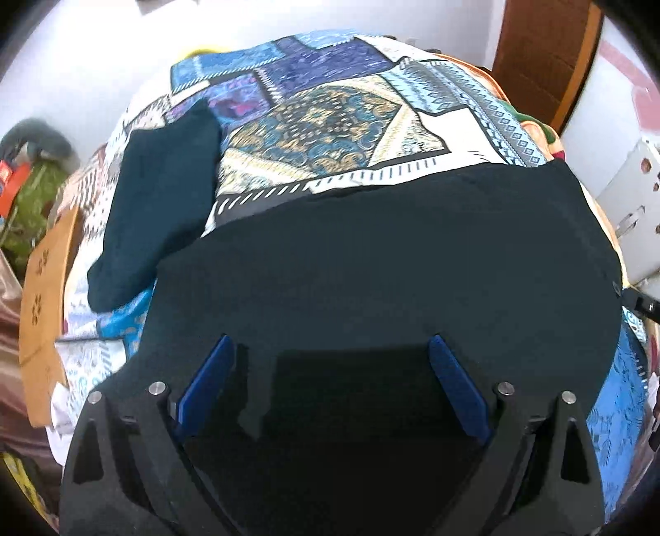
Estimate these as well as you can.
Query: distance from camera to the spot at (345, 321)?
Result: About 5.3 inches
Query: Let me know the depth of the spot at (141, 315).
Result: About 9.4 inches
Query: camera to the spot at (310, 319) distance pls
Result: About 5.3 inches
